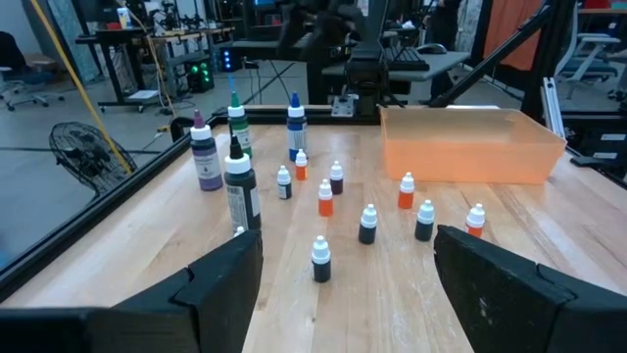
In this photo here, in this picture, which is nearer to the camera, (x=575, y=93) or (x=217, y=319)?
(x=217, y=319)

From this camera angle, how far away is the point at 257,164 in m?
0.567

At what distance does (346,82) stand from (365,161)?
10.55 inches

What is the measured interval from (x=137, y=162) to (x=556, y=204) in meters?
2.720

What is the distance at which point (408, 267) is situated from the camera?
12.99 inches

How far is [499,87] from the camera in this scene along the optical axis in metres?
3.489

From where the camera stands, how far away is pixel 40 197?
2055 mm

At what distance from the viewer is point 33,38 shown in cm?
460.1

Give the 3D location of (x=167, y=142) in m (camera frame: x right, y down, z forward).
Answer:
(-1.374, -0.342, 2.908)

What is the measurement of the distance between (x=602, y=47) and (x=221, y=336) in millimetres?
3917

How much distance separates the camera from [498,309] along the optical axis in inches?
2.87

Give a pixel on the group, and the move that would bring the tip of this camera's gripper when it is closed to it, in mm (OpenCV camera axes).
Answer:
(323,196), offset (0, 3, 304)

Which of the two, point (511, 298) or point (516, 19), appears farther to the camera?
point (516, 19)

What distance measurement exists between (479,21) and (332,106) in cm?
424.0

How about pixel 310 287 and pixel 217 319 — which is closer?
pixel 217 319

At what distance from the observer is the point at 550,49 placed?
63.0cm

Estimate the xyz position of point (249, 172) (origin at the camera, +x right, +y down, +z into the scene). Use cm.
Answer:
(-7.6, -0.9, 35.9)

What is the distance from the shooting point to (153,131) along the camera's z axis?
3.141 metres
